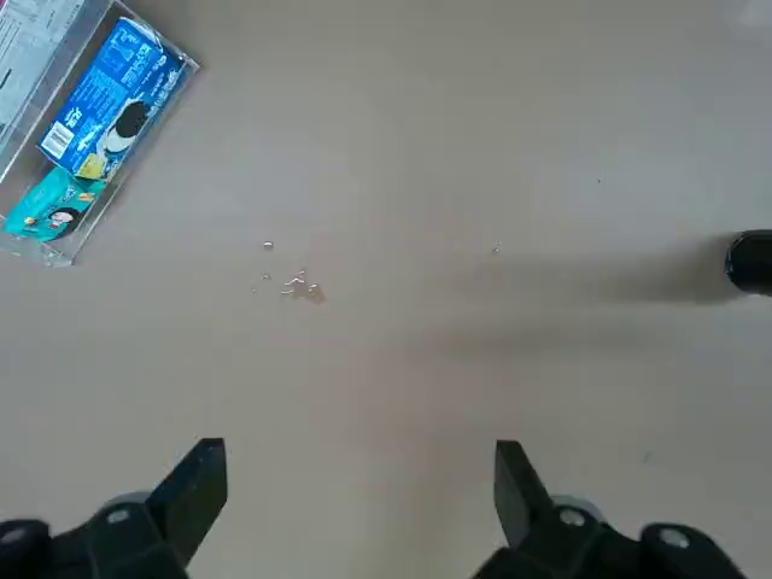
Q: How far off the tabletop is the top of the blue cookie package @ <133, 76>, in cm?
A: 7.1 cm
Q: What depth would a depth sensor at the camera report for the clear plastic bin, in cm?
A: 53.5 cm
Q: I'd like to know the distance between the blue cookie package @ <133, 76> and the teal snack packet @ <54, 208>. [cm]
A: 18.2 cm
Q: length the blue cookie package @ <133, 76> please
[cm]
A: 18.2 cm
